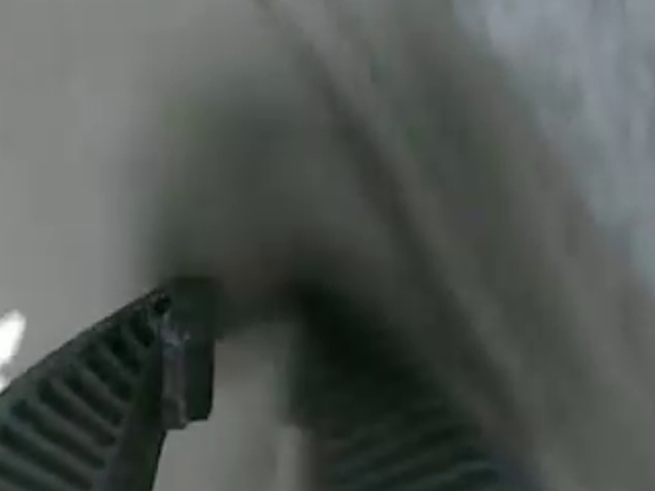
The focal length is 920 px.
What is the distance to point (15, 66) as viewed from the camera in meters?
0.13

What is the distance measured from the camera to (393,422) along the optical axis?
0.10m

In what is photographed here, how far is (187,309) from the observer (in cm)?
12.4

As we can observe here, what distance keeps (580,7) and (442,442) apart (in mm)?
69

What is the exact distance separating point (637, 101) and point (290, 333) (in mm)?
62

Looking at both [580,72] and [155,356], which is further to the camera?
[580,72]

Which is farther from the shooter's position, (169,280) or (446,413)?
(169,280)

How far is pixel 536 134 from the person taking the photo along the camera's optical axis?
0.14m

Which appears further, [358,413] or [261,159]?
[261,159]

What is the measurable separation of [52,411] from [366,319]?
0.05m

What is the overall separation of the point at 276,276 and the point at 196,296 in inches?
0.47

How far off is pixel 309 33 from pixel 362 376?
0.05 m

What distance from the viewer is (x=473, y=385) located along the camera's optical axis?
136mm

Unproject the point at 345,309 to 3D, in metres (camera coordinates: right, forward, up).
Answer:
(0.003, 0.133, -0.009)

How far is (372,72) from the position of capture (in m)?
0.12

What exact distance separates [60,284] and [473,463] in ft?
0.22

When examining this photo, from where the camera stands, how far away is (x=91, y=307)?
0.444 feet

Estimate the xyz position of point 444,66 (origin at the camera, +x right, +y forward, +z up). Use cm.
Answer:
(1.6, 12.6, 2.4)

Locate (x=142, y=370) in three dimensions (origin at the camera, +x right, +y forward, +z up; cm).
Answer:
(-2.2, 11.2, -1.5)

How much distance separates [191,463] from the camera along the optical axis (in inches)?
5.42

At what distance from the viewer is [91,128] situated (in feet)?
0.42
